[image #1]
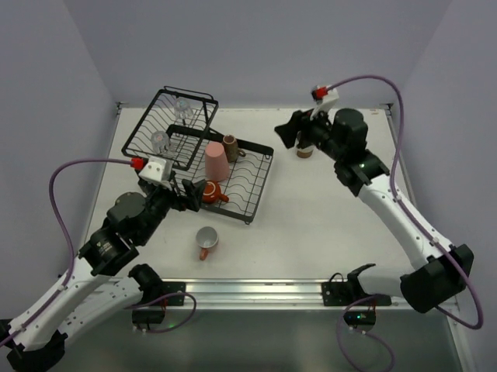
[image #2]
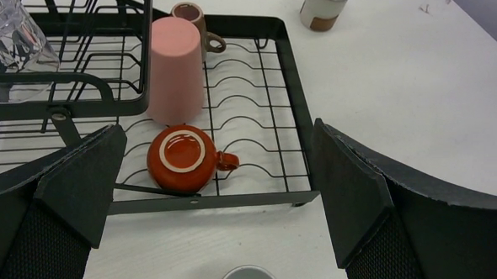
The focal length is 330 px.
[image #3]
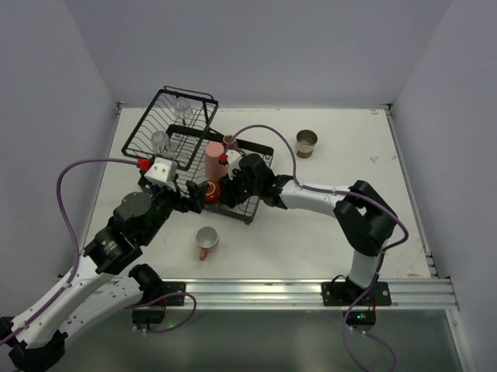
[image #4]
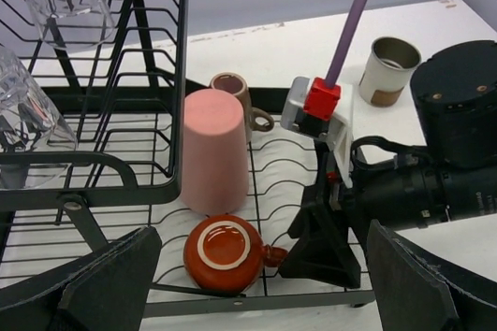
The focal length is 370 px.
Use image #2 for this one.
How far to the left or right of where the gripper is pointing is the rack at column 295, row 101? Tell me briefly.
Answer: Probably 3.9 inches to the right.
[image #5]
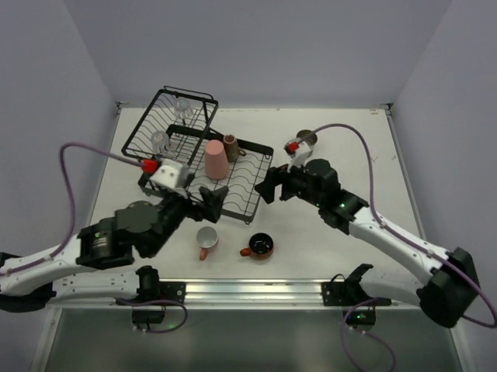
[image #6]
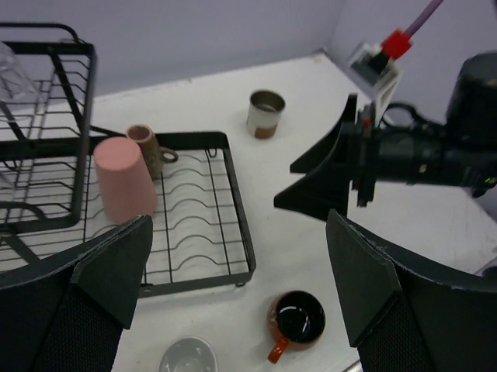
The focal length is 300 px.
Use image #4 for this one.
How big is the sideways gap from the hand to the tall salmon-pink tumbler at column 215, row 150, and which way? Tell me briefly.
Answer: Probably 2.0 inches to the left.
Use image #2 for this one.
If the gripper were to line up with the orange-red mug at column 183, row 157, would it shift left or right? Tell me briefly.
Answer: For the orange-red mug at column 183, row 157, it's left.
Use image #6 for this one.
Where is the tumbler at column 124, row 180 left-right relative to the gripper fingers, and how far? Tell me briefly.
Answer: Roughly 6.4 inches to the left.
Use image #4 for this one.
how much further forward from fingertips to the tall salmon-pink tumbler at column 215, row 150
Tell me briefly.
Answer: About 7.1 inches along the axis.
